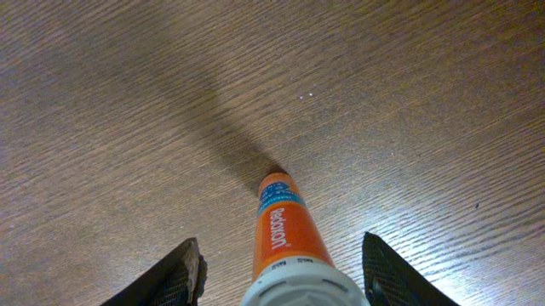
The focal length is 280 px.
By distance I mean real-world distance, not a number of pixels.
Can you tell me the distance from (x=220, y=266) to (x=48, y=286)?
130 mm

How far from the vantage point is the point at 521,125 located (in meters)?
0.195

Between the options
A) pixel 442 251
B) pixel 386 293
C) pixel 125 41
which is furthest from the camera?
pixel 442 251

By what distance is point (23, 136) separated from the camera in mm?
191

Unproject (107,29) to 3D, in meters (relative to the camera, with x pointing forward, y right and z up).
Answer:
(0.182, -0.108, 0.082)

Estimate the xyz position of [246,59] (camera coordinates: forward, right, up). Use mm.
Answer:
(186, -16, 62)

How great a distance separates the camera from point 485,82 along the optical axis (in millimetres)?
190

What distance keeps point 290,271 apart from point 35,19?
228mm

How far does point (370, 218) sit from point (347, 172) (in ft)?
0.127

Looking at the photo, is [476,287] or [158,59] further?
[476,287]

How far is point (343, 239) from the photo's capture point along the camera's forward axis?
0.204 meters

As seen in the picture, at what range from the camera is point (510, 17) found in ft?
0.606

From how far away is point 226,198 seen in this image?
199 mm

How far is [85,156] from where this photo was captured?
0.193 metres

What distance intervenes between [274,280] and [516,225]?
232 millimetres

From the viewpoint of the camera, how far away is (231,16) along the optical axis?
183 mm
